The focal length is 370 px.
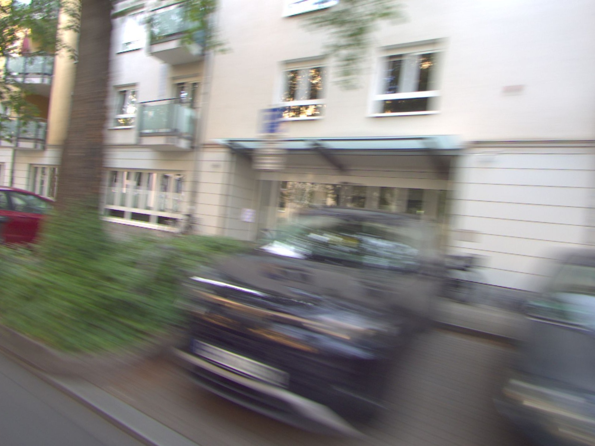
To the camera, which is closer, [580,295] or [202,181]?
[580,295]

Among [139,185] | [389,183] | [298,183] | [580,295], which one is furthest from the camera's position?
[139,185]

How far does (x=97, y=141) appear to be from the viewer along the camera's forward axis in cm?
443

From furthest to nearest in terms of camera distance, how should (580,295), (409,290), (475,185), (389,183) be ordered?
(389,183) → (475,185) → (580,295) → (409,290)

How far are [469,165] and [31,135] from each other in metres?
18.4

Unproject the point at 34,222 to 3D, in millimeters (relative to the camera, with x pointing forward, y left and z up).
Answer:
(8211, 5861, 17)

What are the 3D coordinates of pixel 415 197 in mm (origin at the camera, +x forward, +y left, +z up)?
(12265, -3968, 800)

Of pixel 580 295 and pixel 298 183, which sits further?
pixel 298 183

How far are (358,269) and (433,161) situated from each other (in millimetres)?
5713

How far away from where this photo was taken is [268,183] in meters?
12.7

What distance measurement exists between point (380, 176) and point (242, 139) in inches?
152

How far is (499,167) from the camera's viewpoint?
7380 millimetres

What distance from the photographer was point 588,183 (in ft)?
21.8

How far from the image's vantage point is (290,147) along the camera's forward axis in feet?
32.3

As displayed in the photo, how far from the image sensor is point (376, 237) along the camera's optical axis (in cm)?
557

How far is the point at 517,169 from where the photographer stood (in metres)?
7.21

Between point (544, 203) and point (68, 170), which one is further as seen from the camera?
point (544, 203)

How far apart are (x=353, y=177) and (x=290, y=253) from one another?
7.20 m

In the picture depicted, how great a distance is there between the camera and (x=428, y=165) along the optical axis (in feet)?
29.8

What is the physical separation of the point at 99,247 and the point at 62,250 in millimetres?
401

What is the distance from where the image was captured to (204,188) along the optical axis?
1157 centimetres

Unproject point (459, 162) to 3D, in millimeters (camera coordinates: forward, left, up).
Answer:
(7804, -3442, 1225)

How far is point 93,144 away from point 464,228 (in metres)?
6.81
